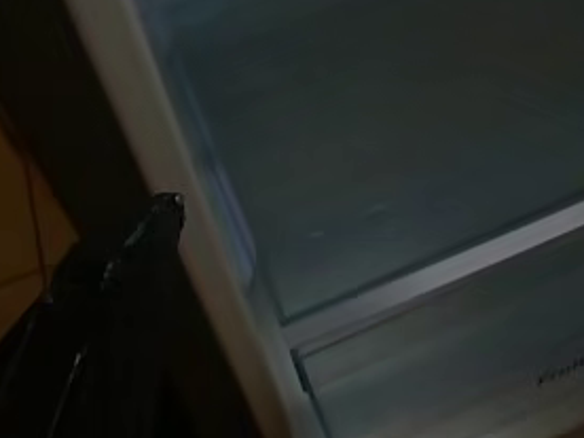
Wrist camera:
Which sits further from the lens, the point at (149, 261) or the point at (111, 202)? Reply in plain English. -> Looking at the point at (111, 202) and the point at (149, 261), the one further back is the point at (111, 202).
Which sits further from the lens, the point at (546, 436) or the point at (64, 75)? Reply in plain English. -> Looking at the point at (64, 75) and the point at (546, 436), the one further back is the point at (546, 436).
Which sits further from the lens, the point at (134, 22) or the point at (462, 299)? Reply in plain English. -> Looking at the point at (462, 299) and the point at (134, 22), the one further back is the point at (462, 299).
What's the camera depth reading for the point at (254, 390)? Reply in plain English. -> The point at (254, 390) is at a depth of 343 mm.
How distant is the point at (149, 261) from the point at (462, 299)? Reply in plain English. -> The Euclidean distance from the point at (462, 299) to the point at (149, 261) measures 331 mm.
